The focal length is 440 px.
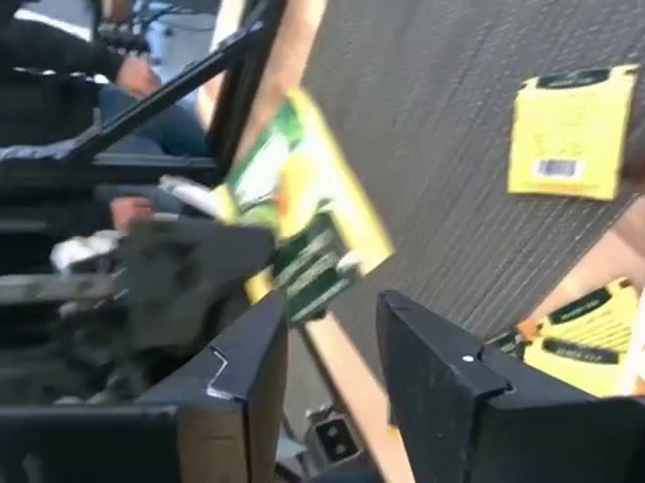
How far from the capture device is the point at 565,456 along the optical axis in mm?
47

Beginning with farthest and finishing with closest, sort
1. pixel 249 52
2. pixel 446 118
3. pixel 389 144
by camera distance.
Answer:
pixel 249 52
pixel 389 144
pixel 446 118

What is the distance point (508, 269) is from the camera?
12.69 inches

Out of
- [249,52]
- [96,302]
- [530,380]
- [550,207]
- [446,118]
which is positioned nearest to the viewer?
[530,380]

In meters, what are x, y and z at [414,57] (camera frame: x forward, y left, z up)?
(0.377, -0.078, 0.158)

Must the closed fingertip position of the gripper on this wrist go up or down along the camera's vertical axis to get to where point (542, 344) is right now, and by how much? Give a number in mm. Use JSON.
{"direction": "down", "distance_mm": 49}

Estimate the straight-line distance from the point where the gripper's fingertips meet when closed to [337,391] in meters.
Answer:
0.416

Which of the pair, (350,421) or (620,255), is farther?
(350,421)

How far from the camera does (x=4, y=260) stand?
0.581 feet

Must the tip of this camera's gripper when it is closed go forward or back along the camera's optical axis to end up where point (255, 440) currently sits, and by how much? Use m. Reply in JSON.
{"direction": "back", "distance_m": 0.044}

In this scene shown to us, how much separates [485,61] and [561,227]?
0.132 meters

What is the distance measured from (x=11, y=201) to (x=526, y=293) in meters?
0.588

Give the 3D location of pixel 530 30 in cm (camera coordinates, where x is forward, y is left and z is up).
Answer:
(29.7, -13.8, 14.1)

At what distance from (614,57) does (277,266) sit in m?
0.238

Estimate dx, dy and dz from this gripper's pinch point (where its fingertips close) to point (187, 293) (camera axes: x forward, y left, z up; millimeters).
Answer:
(83, 65, -5)

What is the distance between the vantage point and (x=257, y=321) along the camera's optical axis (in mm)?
85

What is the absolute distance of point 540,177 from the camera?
0.967 ft

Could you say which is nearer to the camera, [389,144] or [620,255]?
[620,255]

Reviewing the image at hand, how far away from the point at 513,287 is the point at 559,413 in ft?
0.962

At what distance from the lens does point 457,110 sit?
346 mm

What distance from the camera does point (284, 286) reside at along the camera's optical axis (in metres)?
0.163

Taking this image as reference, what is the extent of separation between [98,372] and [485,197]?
27.8cm

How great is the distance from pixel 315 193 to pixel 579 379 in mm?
228

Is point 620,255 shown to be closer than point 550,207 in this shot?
Yes

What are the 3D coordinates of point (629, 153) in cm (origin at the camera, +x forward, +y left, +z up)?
(25.7, -17.4, 5.0)

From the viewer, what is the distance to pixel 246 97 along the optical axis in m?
0.610

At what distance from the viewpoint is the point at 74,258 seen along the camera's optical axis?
0.192 meters
